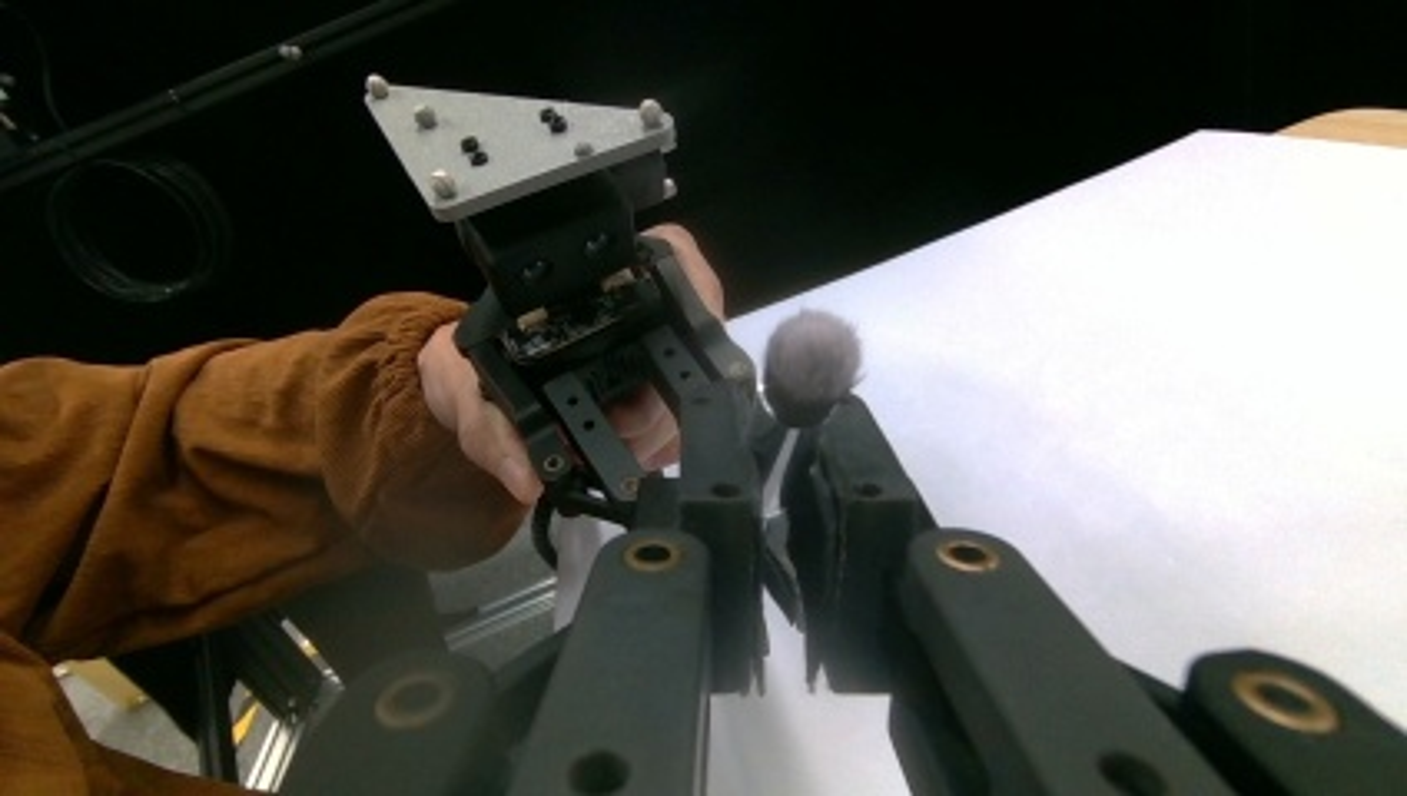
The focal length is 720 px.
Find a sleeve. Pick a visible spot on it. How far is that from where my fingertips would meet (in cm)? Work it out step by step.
Where the fingertips would meet: at (759, 438), depth ≈ 11.2 cm
Sleeve: at (217, 472), depth ≈ 34.1 cm
Ahead = object depth − fingertip depth = 34.1 − 11.2 = 22.9 cm
Right of the fingertips ≈ -24.0 cm
Down from the fingertips ≈ 3.0 cm
Straight-line distance = √(ahead² + right² + down²) = √(22.9² + (-24.0)² + 3.0²) = 33.3 cm
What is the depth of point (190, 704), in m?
1.132
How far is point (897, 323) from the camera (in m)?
0.433
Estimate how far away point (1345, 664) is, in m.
0.188
